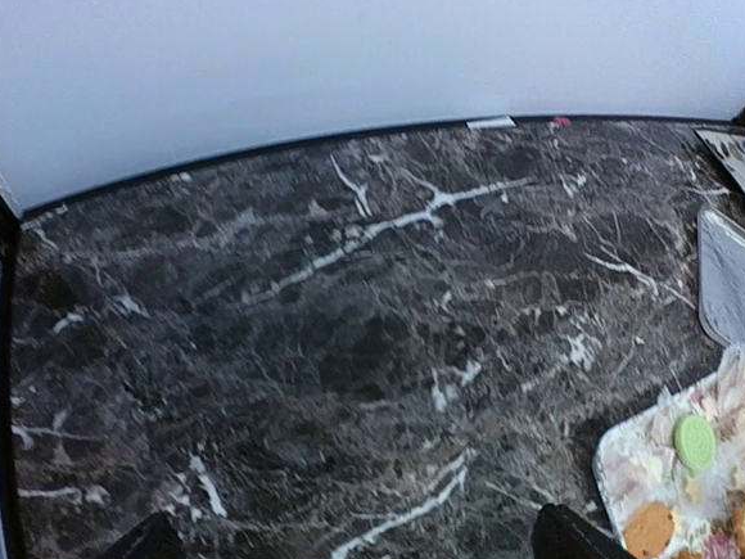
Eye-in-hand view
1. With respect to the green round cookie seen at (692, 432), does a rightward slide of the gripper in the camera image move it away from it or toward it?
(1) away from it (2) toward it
(2) toward it
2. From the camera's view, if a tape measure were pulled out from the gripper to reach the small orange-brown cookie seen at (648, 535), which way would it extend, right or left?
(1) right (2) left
(1) right
